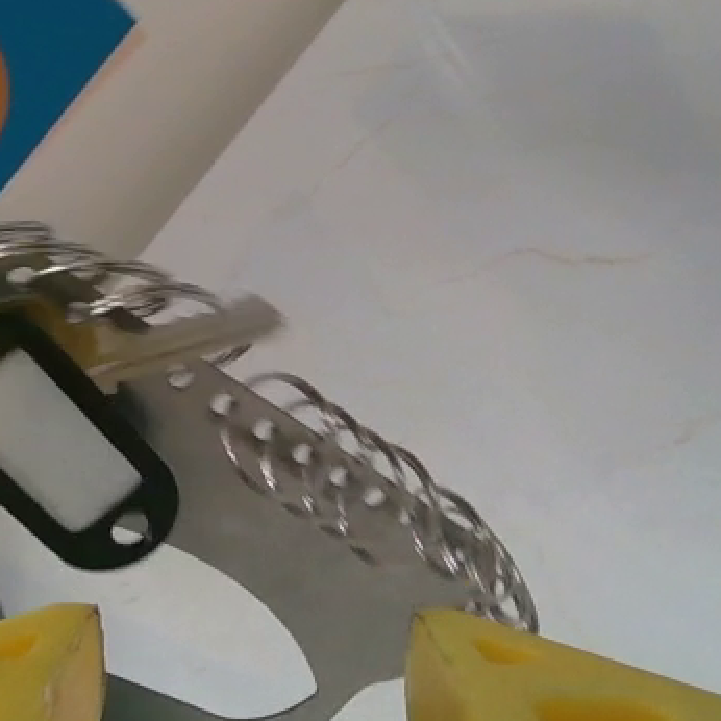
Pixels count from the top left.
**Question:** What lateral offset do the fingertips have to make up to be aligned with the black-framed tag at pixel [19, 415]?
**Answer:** 3.4 cm left

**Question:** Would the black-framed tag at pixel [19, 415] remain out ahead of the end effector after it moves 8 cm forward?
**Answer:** no

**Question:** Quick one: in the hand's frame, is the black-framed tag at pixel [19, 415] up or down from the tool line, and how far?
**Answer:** 1.0 cm up

